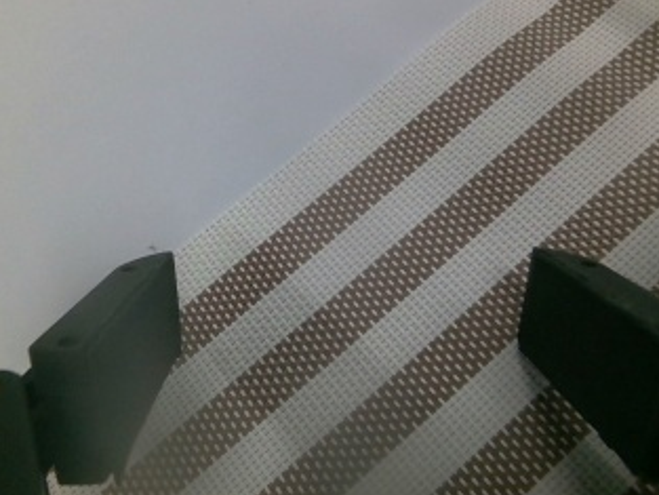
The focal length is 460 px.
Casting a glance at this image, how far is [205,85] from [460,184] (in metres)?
0.080

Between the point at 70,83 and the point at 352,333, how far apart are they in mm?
121

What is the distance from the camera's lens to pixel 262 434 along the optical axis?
0.103 m

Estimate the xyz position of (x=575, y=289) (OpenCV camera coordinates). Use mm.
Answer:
(40, 7, 75)

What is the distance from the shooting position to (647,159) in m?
0.115

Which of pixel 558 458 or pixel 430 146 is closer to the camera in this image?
pixel 558 458

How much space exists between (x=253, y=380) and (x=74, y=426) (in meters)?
0.048

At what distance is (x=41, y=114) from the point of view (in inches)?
5.52

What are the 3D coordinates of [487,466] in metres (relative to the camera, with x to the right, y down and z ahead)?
(0.033, 0.046, 0.097)

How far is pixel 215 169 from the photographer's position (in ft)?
0.416

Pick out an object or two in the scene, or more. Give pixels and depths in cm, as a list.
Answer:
- placemat (453, 258): 11.2 cm

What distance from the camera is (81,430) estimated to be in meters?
0.064

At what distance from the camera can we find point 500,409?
0.100 m

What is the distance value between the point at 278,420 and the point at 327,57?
10.1cm

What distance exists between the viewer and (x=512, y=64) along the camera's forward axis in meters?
0.128

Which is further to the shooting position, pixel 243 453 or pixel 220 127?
pixel 220 127

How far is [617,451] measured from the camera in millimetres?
69
